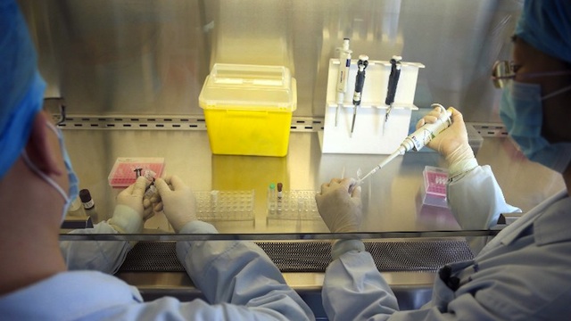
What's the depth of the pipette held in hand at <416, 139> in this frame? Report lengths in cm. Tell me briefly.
Roughly 135 centimeters from the viewpoint.
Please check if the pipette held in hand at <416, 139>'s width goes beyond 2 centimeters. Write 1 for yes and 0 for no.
1
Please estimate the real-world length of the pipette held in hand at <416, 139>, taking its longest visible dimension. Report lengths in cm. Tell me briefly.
I make the pipette held in hand at <416, 139> about 30 centimeters.
